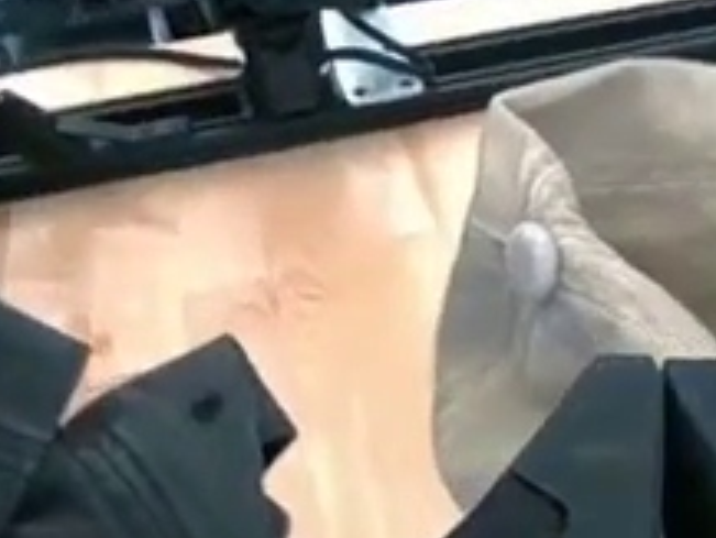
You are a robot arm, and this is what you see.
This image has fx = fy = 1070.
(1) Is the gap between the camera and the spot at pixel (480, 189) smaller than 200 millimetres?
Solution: no
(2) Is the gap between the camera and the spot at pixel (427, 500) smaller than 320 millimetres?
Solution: no
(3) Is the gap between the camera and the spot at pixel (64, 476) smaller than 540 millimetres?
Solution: yes
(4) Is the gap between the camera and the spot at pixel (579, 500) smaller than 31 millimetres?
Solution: no
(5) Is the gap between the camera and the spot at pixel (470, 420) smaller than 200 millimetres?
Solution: no
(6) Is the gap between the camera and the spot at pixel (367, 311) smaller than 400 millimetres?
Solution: no
